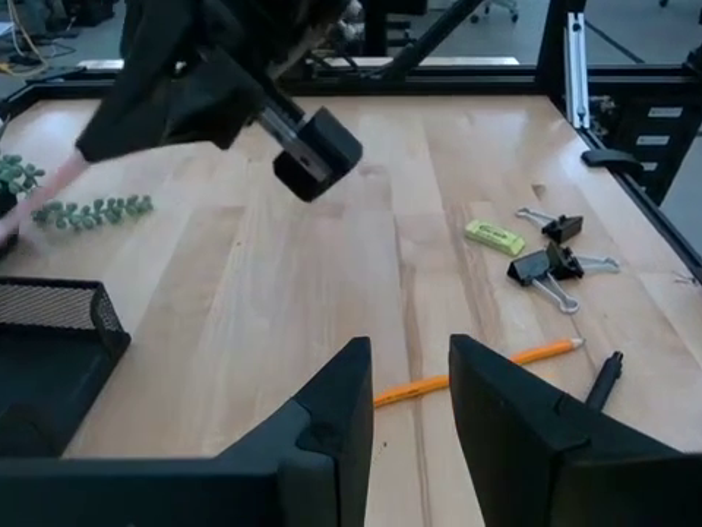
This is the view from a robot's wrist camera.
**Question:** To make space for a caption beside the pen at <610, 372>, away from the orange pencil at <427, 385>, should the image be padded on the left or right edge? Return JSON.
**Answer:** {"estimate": "right"}

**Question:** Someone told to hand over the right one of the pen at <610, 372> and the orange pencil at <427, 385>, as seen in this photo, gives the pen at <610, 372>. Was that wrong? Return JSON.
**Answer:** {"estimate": "no"}

